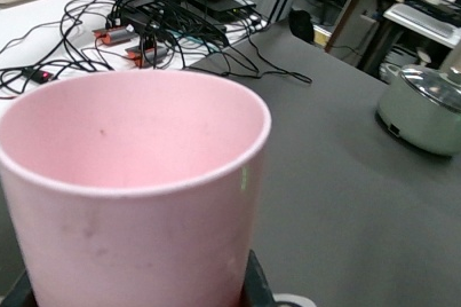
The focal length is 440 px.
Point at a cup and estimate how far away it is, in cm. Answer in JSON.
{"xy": [129, 168], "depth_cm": 15.0}
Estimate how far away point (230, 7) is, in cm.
141.4
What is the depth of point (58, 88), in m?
0.135
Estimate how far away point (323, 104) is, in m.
1.150
